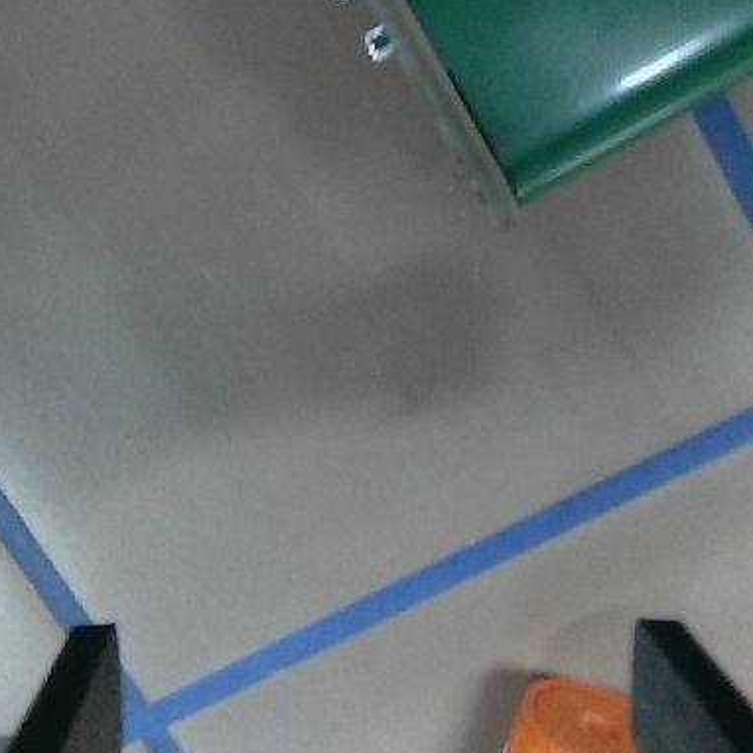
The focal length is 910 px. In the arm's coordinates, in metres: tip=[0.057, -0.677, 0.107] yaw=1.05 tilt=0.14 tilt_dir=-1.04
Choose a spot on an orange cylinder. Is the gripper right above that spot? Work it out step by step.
Orange cylinder: pixel (572, 728)
Where the gripper would land: (380, 424)
Error right in the image ≈ 0.054 m
Error up in the image ≈ -0.081 m
Image right, in the arm's axes = (cos(yaw), sin(yaw)) = (cos(1.05), sin(1.05)) = (0.498, 0.867)
Image up, in the arm's axes = (-sin(yaw), cos(yaw)) = (-0.867, 0.498)
Move = error right × image right + error up × image up = 0.054 × (0.498, 0.867) + (-0.081) × (-0.867, 0.498) = (0.097, 0.006) m
Goal = tip + move = (0.057, -0.677) + (0.097, 0.006) = (0.154, -0.671) m
Length of the move = √(0.097² + 0.006²) = 0.097 m
Lined up (within 0.02 m)? 0.097 ≥ 0.02, so no
